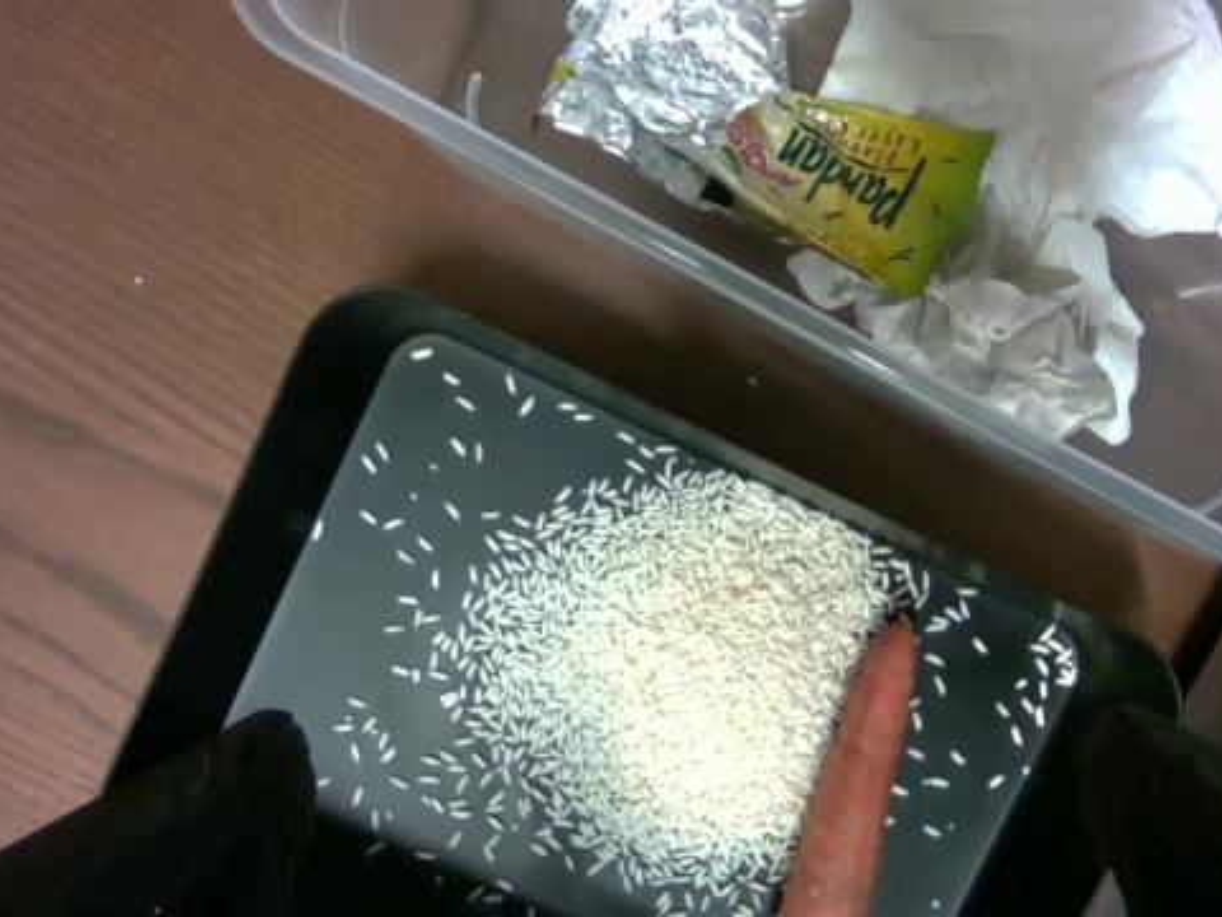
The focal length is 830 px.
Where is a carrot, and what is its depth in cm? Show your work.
Pixel: (841, 844)
Edge pixels: (823, 765), (893, 779)
Size in the image = √((893 - 823)² + (779 - 765)²) = 71 px
True size ≈ 2.1 cm
Depth = focal length · true size / size in the image = 830 · 2.1 / 71 = 24.5 cm
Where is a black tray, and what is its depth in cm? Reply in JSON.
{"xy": [1027, 867], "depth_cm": 26.8}
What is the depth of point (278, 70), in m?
0.26
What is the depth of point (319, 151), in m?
0.26
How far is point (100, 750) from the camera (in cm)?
26.9
